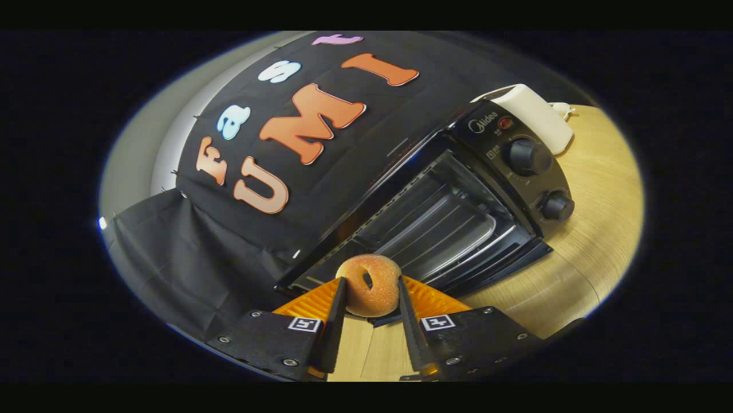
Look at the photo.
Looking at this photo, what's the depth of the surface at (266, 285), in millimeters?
868 millimeters

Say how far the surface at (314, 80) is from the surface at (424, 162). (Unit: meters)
0.67 meters

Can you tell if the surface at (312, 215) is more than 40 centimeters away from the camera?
yes

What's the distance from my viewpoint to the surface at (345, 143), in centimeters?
62 centimeters

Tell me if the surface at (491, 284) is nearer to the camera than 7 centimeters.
no

